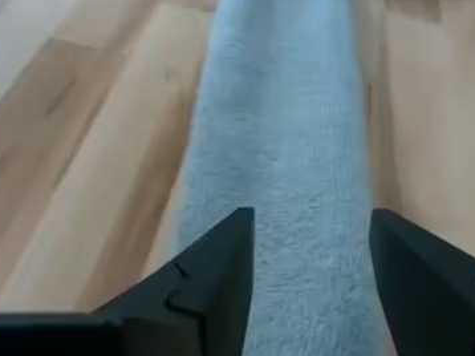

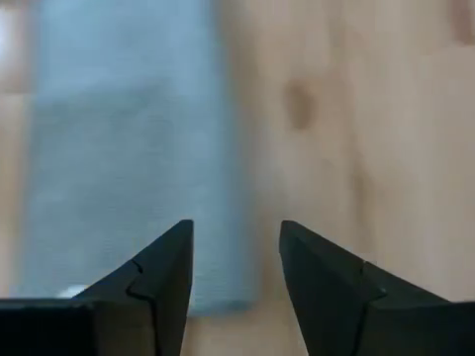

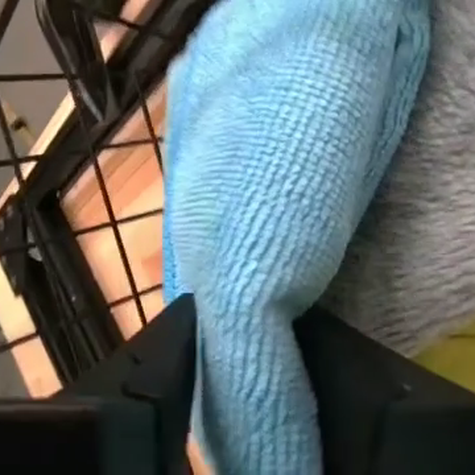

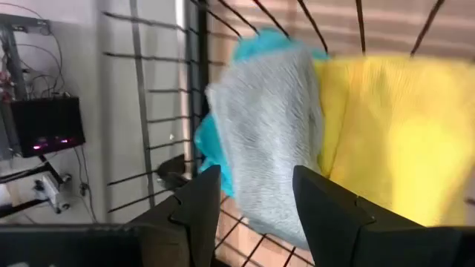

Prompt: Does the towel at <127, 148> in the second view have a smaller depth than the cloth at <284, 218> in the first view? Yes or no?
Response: No.

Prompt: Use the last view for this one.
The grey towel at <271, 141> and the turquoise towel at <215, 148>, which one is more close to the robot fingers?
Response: The grey towel.

